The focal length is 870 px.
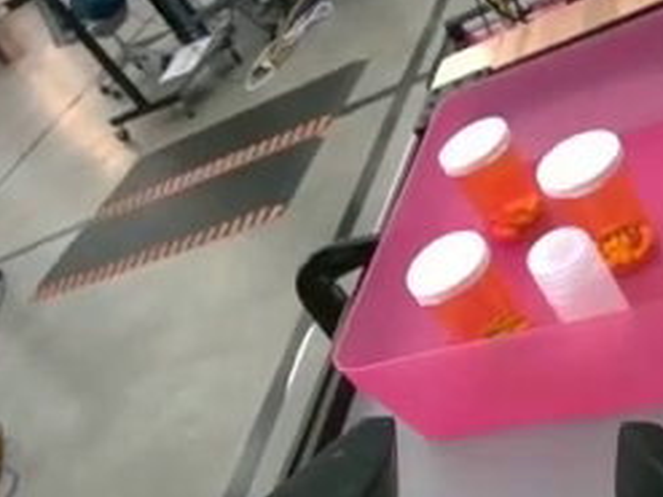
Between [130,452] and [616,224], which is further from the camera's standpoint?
[130,452]

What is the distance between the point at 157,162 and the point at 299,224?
58.83 inches

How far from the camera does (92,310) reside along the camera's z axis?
3.197 m

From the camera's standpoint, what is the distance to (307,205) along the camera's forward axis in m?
2.811

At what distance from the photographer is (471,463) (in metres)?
0.415

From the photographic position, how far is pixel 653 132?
52.6 cm

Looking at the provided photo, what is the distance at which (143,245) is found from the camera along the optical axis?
3.383m

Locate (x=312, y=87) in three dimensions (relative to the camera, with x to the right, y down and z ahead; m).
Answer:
(-0.063, -0.647, 3.602)

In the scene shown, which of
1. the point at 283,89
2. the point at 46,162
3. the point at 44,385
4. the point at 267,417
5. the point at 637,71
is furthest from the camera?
the point at 46,162

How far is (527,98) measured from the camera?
22.50 inches

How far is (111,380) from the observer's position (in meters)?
2.715

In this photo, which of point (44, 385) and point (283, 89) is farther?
point (283, 89)

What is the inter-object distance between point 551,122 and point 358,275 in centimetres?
16.6

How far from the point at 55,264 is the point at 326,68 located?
140.9 cm

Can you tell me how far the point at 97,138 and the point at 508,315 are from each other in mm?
4699

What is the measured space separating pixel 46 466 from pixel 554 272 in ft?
7.922

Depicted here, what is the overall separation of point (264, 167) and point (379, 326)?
9.277ft

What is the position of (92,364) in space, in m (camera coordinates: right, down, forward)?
(-0.755, 0.375, 2.874)

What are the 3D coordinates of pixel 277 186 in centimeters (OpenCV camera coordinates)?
(-17.4, -20.9, 306.3)

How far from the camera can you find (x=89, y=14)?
4061 millimetres

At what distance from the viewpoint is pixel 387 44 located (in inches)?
136.74

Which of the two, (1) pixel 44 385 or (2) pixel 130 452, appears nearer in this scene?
(2) pixel 130 452

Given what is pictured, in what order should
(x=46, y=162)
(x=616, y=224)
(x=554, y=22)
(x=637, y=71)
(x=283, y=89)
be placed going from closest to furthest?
(x=616, y=224)
(x=637, y=71)
(x=554, y=22)
(x=283, y=89)
(x=46, y=162)
